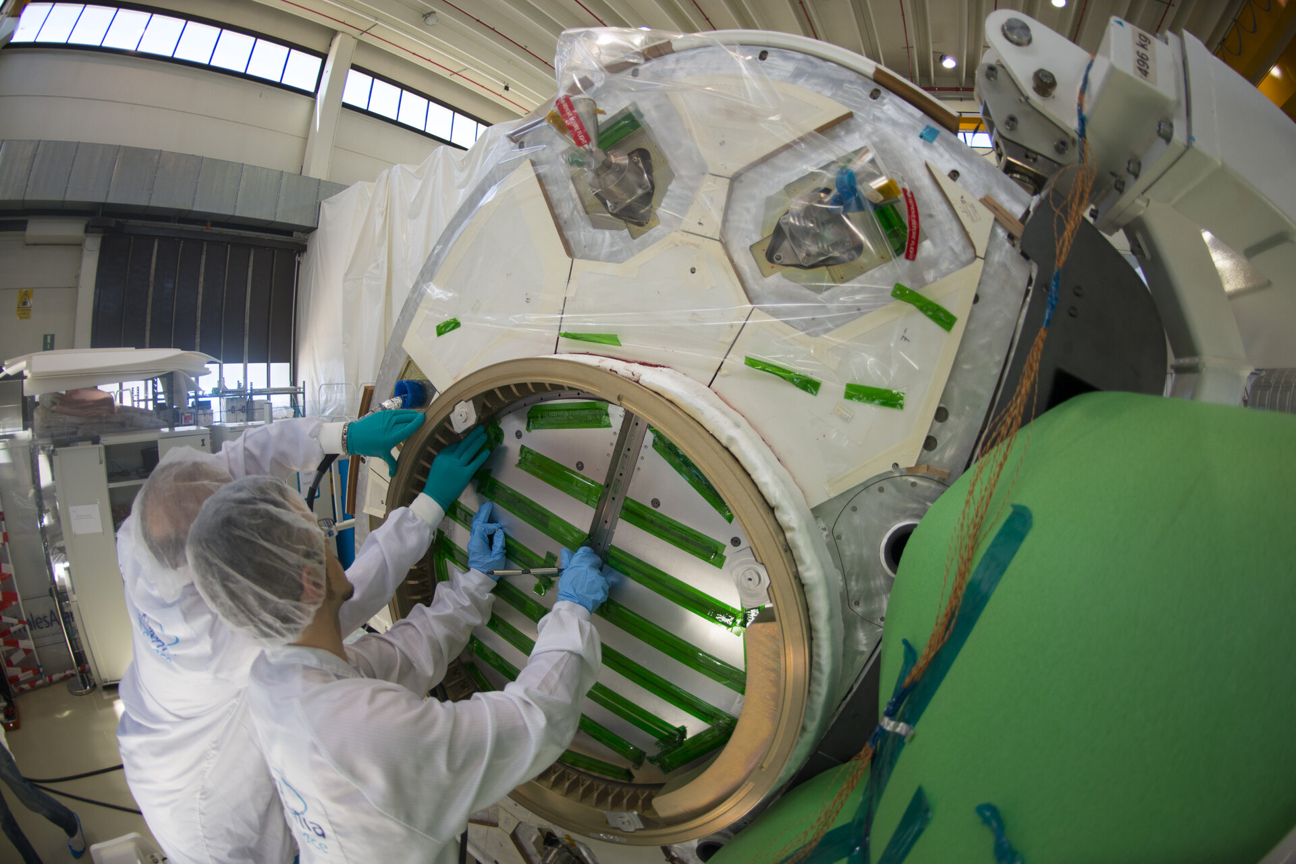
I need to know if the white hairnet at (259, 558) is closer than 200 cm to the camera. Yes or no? yes
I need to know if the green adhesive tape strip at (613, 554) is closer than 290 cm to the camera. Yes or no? yes
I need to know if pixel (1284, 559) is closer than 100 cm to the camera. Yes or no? yes
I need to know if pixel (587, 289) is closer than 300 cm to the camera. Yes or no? yes
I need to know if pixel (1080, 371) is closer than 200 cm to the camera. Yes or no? yes
